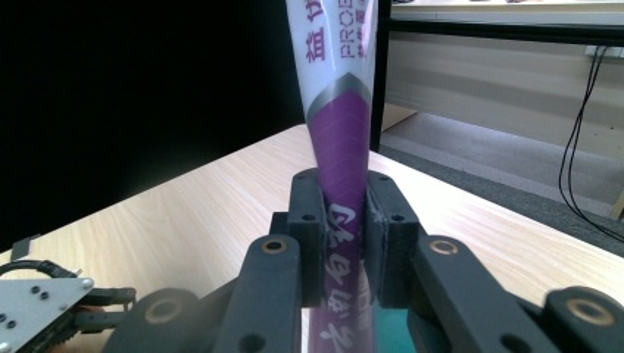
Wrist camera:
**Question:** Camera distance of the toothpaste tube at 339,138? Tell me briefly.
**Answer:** That's 0.084 m.

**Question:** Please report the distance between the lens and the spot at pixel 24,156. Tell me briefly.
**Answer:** Maybe 0.659 m.

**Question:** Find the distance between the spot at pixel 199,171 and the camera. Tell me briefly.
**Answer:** That's 0.596 m.

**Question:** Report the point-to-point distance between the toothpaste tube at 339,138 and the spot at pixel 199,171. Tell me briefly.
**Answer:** The distance is about 0.556 m.

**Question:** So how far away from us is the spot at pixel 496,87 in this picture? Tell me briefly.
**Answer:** Depth: 1.338 m.

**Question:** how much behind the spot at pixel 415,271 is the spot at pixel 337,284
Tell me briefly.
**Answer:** 0.022 m more distance.

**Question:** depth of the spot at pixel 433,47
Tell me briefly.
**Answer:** Approximately 1.467 m.

